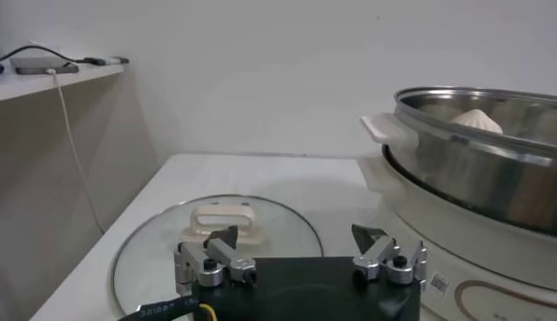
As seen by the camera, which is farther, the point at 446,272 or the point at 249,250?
the point at 249,250

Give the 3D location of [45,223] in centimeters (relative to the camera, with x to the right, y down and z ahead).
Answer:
(-67.5, 17.3, 80.9)

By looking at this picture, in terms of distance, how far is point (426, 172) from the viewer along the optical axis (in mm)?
289

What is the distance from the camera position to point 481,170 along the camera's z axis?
24.2 centimetres

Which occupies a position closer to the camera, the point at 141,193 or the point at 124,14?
the point at 141,193

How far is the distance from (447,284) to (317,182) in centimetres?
33.6

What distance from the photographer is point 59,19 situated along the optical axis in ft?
1.98

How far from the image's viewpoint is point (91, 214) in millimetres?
797

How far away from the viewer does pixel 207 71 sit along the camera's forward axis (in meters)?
0.64

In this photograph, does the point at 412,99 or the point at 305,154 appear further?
the point at 305,154

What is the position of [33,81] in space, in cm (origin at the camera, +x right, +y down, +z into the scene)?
(-36.3, -11.9, 41.4)

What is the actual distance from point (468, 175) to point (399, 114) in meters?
0.11

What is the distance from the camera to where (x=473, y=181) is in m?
0.25

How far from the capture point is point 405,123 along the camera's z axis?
0.32 metres

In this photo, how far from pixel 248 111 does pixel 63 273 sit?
791 millimetres

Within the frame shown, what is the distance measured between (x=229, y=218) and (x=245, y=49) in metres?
0.40

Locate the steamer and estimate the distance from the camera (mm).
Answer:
(470, 165), 248 mm

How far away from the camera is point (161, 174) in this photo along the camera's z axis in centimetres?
60.4
